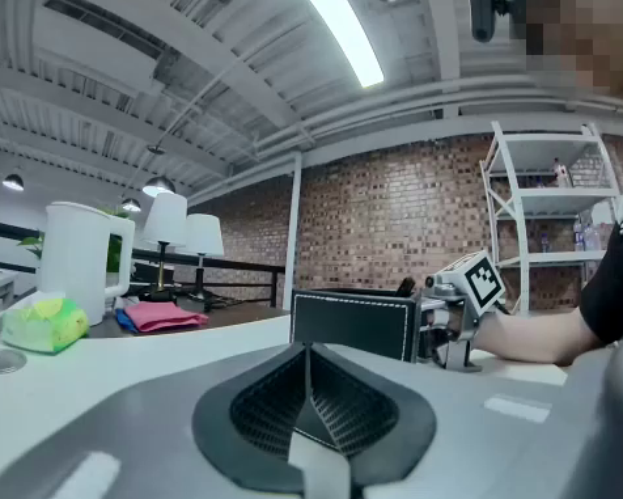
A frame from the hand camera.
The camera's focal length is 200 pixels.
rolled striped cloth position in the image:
Can't see any rolled striped cloth.
estimated 3D distance, point (289, 168) to the holder located at (351, 324):
2.9 meters.
